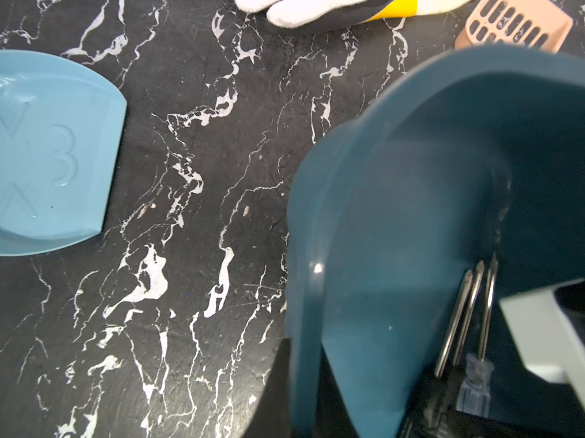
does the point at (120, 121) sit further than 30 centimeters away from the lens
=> no
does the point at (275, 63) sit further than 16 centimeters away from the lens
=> yes
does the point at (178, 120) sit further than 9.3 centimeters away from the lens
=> yes
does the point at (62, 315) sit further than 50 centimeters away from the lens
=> no
